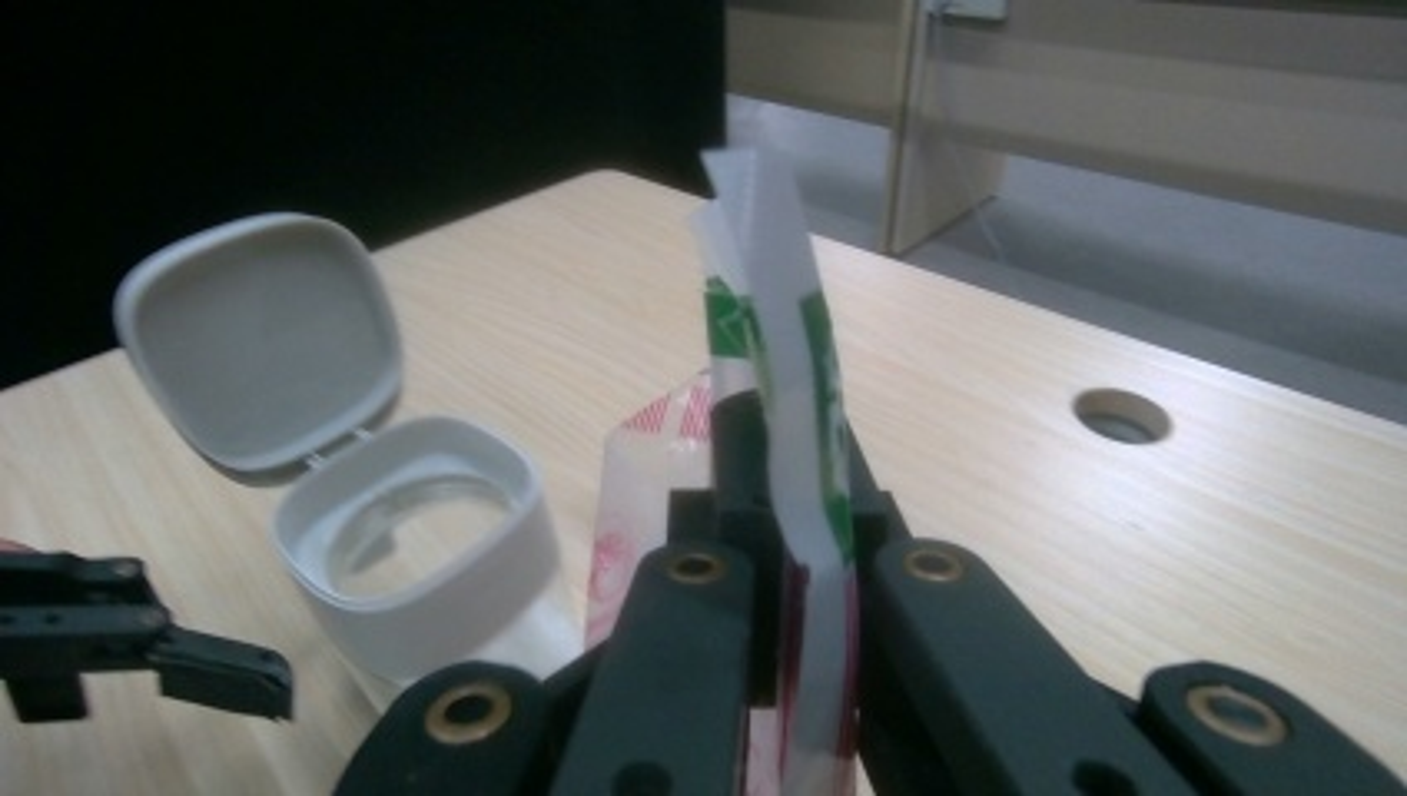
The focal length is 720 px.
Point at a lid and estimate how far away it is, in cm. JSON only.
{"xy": [250, 310], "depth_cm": 21.7}
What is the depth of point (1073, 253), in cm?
201.9
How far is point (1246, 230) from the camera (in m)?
2.080
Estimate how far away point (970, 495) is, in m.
0.360
